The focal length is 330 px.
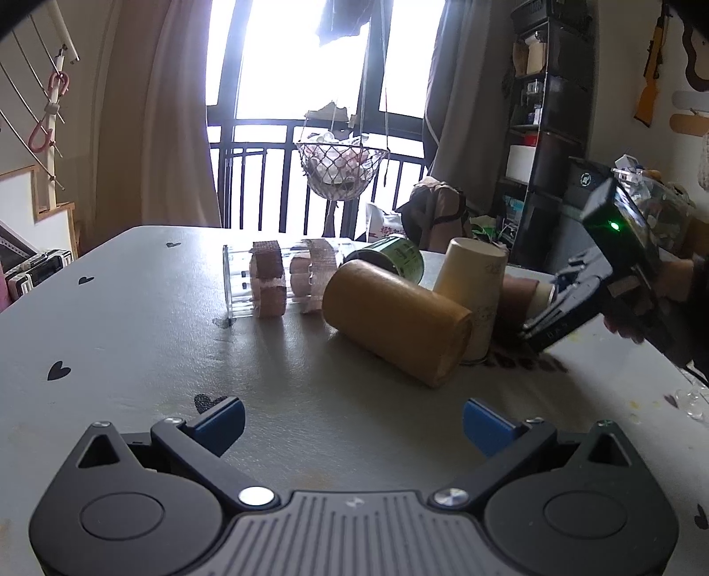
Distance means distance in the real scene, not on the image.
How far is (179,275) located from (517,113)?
5.792 feet

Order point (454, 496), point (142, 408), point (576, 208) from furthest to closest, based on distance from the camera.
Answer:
point (576, 208), point (142, 408), point (454, 496)

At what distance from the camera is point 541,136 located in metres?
1.11

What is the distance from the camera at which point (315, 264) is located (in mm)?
304

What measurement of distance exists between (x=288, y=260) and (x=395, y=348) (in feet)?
0.42

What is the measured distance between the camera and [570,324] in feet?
0.77

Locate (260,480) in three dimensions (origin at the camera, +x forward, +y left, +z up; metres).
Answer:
(0.171, 0.054, -0.091)

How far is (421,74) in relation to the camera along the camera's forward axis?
61.30 inches

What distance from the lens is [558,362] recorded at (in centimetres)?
32.3

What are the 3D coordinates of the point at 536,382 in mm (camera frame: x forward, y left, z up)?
(285, -179, -58)

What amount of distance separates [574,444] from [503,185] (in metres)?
1.80

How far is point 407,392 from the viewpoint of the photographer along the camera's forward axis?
257mm

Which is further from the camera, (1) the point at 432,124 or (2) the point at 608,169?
(1) the point at 432,124

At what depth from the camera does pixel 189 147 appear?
5.231 feet

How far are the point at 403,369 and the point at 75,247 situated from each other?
193.1 centimetres

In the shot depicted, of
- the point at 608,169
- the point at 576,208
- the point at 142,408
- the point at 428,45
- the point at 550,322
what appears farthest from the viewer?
the point at 428,45

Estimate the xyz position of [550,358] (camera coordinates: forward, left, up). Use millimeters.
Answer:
(327, -224, -41)

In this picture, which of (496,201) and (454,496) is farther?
(496,201)

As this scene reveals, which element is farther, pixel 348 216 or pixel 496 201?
pixel 348 216

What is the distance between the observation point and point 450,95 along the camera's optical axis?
4.847ft

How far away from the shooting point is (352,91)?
163.3cm

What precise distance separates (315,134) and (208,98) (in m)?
0.79

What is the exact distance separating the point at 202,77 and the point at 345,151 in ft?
4.02
